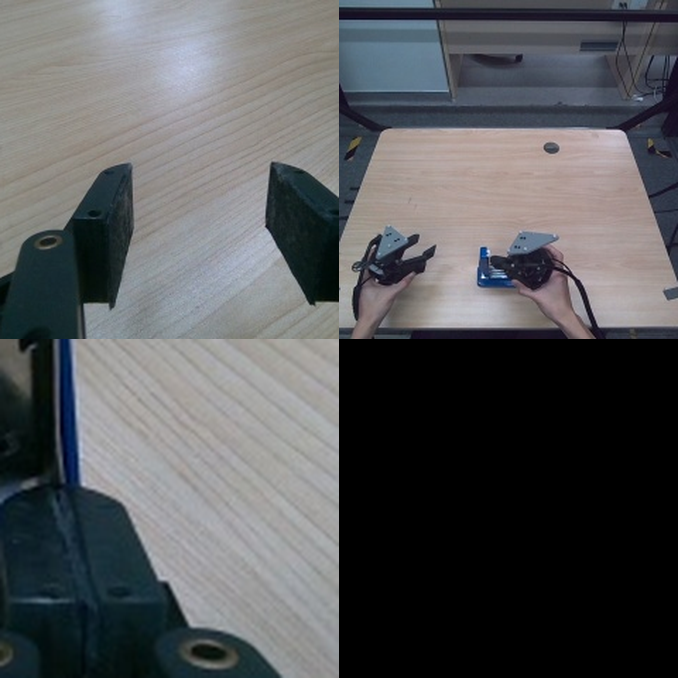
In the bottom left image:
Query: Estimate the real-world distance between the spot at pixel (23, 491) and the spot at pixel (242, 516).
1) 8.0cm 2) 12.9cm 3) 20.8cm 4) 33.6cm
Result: 2
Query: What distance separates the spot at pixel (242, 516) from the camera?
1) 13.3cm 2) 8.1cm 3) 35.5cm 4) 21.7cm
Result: 4
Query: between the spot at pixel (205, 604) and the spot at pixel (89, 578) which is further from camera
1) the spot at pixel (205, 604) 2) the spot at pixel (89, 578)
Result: 1
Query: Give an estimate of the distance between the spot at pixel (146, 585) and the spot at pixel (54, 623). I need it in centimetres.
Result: 1.2cm.
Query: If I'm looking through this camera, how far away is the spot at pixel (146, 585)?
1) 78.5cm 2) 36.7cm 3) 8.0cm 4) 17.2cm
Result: 3
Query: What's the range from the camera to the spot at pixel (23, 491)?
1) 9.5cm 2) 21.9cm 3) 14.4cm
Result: 1
